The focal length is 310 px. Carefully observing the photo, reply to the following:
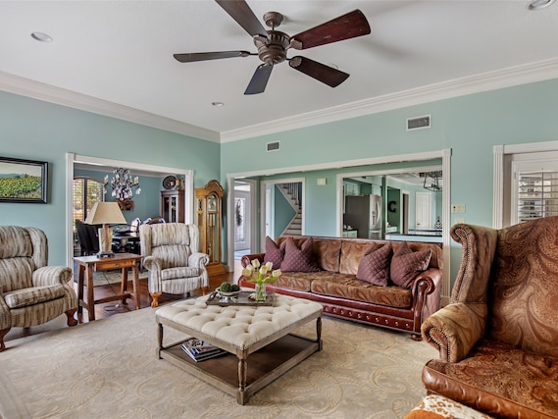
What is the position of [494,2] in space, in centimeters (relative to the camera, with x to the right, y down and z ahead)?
(162, -155, 238)

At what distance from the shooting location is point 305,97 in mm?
4328

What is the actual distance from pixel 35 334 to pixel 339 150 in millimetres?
4358

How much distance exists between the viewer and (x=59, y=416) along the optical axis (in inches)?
73.0

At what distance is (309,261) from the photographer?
4211 mm

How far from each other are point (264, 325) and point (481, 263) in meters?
1.44

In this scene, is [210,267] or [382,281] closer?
[382,281]

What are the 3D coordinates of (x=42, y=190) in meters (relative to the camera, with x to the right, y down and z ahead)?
(-3.05, -0.24, 3.99)

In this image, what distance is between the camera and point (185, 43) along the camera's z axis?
9.64 feet

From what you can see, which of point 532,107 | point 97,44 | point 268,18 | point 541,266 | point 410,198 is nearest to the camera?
point 541,266

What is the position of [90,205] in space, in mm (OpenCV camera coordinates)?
(-5480, -113, 9014)

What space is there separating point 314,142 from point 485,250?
352 cm

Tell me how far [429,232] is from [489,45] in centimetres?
684

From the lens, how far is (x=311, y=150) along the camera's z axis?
16.8 feet

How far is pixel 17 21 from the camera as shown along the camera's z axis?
2.56m

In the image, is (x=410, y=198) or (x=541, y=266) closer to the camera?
(x=541, y=266)

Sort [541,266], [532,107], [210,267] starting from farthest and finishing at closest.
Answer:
[210,267] → [532,107] → [541,266]

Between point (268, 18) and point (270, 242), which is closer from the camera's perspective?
point (268, 18)

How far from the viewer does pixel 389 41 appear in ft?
9.58

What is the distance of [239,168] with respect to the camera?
6.07 m

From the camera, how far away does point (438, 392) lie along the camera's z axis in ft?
4.86

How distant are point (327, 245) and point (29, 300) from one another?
3380 millimetres

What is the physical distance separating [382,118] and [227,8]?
3085 mm
